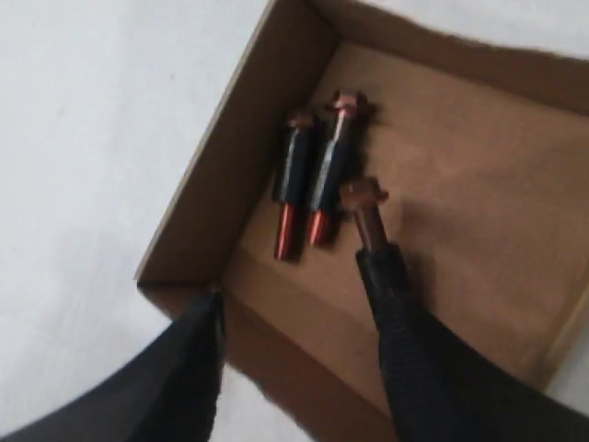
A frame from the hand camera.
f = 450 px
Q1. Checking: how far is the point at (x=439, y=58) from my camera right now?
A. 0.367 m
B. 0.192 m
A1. B.

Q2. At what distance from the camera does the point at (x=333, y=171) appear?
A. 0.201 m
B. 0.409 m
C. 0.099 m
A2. A.

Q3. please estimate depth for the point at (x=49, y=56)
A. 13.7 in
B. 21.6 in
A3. A.

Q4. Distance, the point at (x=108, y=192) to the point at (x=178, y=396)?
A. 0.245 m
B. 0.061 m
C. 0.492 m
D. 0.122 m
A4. A.

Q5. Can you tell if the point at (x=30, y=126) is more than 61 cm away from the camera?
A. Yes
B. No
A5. B.

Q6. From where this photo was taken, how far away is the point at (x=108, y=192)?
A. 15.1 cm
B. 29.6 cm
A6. B.

